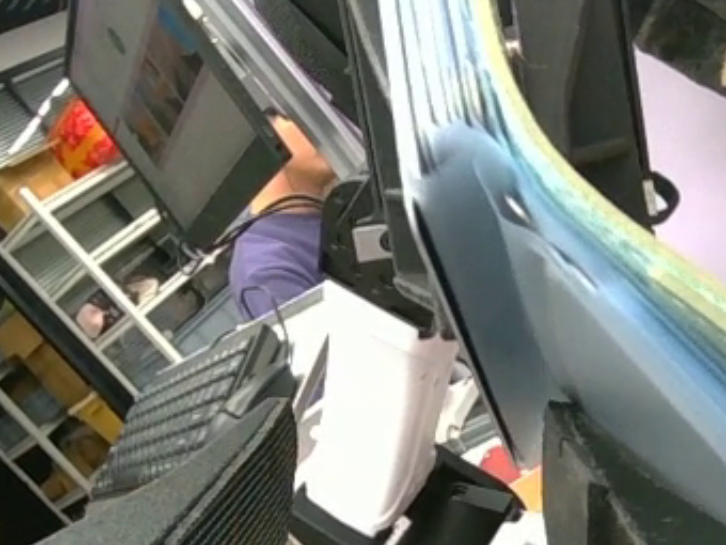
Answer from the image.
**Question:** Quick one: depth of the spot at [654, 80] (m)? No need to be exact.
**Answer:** 0.62 m

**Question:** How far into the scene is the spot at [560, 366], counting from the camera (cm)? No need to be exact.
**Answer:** 14 cm

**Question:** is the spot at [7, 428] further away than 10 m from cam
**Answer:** No

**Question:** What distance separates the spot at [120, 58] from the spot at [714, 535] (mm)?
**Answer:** 684 mm

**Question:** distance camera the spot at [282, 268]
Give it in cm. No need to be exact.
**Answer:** 147 cm

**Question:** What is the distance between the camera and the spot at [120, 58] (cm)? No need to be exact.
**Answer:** 71 cm

